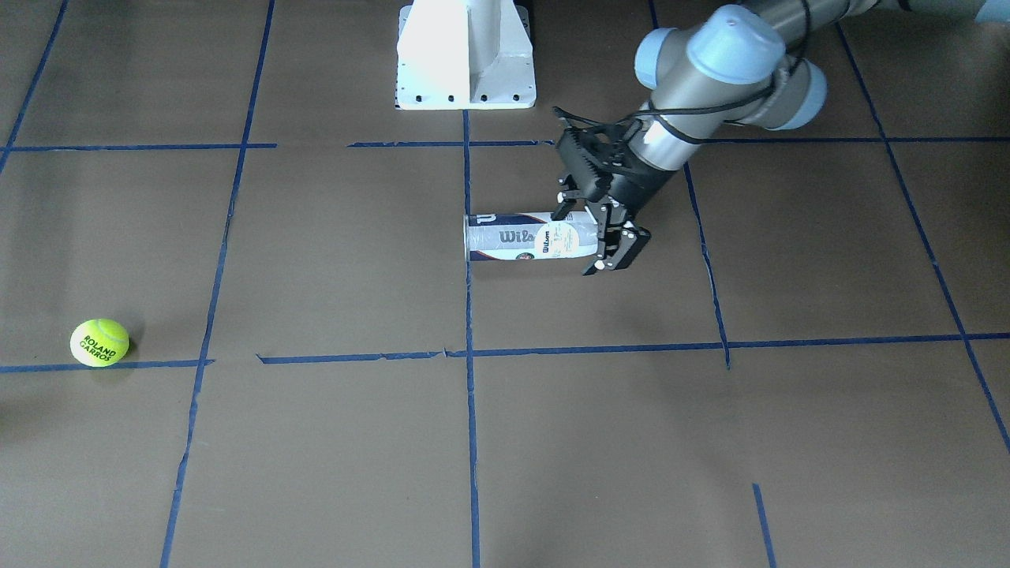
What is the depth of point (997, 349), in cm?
87.8
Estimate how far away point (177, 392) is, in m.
0.788
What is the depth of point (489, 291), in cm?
87.9
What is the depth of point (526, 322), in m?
0.854
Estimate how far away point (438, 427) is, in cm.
78.5
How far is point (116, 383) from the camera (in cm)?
79.0
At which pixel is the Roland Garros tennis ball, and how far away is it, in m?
(101, 342), 0.758 m
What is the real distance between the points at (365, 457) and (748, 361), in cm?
59.3
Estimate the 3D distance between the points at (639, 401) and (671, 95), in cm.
45.9
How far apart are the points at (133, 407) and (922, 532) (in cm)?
112.3
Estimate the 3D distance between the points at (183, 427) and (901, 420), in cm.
105.1
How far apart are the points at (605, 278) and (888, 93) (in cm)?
73.0
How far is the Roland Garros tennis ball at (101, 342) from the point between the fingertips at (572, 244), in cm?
66.6
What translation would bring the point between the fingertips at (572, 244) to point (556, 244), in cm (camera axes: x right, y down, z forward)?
-0.9, -1.0, 12.8
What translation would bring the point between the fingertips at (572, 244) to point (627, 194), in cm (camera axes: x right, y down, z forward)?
4.8, -4.6, -11.5
